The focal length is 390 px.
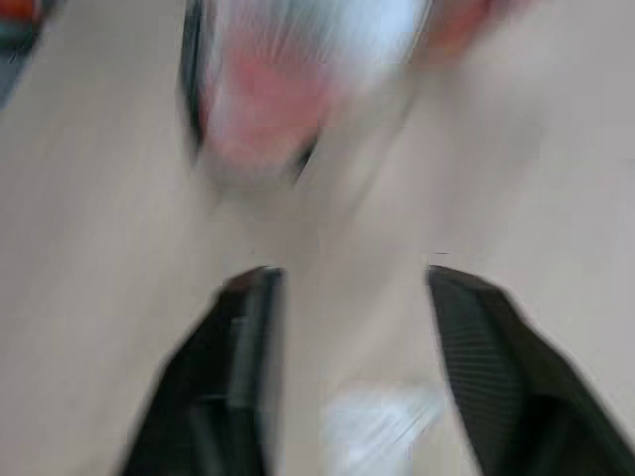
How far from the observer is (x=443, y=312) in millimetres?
94

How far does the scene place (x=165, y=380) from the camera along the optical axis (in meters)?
0.063

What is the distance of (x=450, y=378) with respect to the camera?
90mm

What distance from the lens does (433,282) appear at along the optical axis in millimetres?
101
